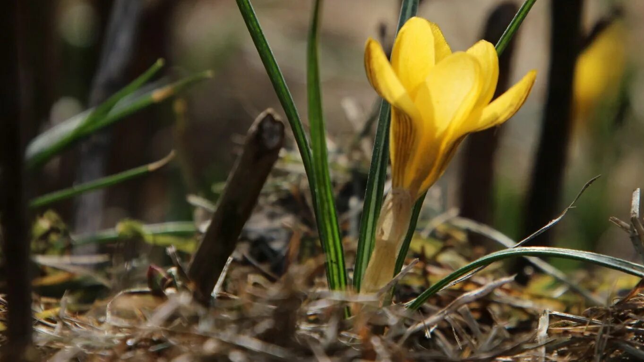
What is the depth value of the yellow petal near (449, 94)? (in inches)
10.4 in
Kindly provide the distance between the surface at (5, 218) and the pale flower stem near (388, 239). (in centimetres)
8.8 cm
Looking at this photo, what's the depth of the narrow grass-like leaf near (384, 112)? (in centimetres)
29.9 cm
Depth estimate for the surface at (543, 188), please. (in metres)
0.384 m
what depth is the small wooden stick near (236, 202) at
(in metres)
0.278 m
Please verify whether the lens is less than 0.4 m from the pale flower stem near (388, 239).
Yes
